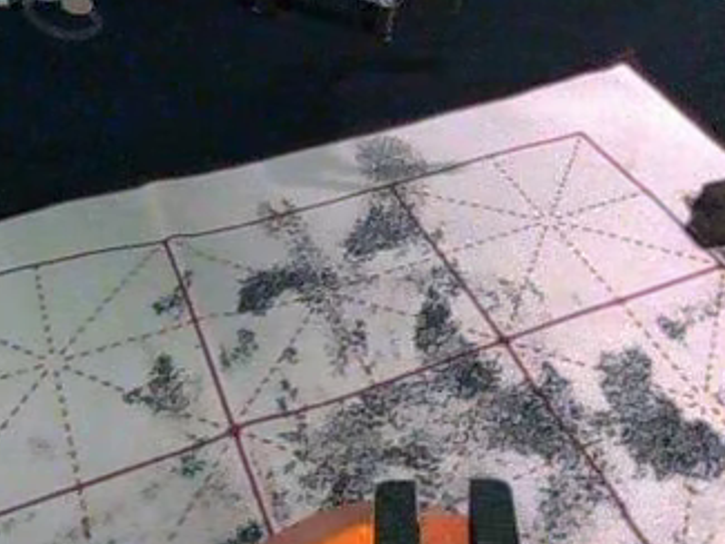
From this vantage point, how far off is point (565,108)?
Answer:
The depth is 41.9 centimeters.
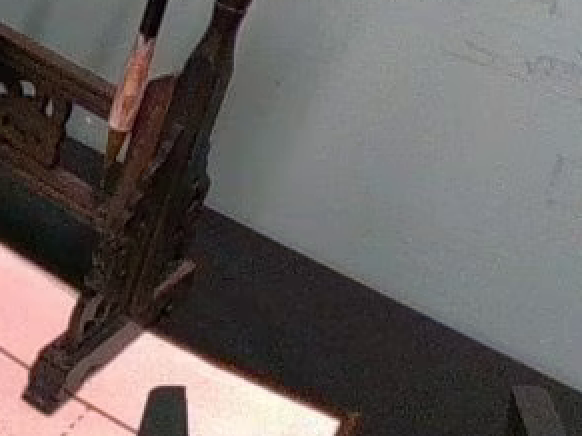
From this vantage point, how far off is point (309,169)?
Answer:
The depth is 42.9 centimeters.
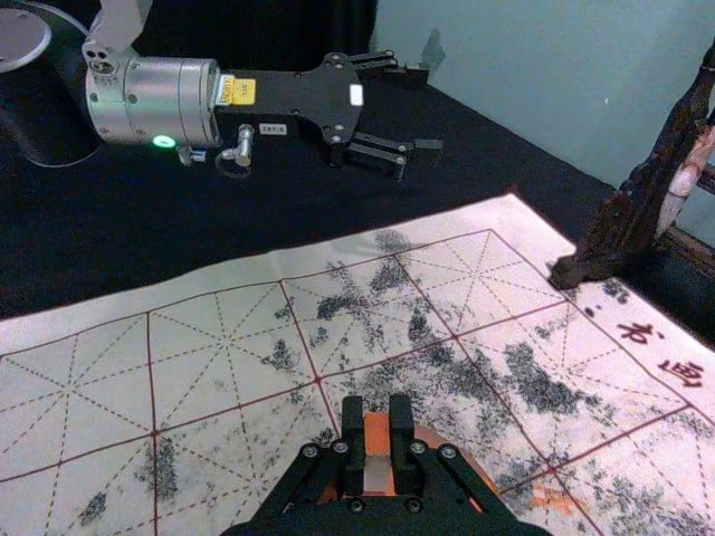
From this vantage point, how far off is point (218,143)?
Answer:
The depth is 30.0 centimeters.
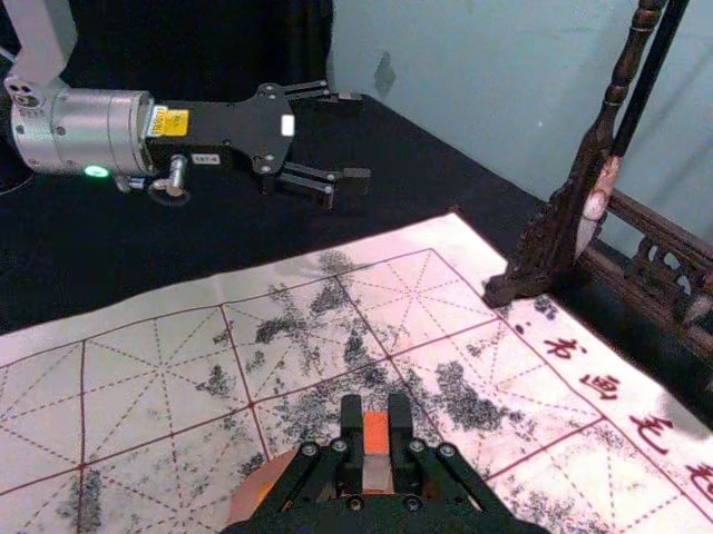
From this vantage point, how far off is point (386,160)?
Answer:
The depth is 55.8 centimeters.
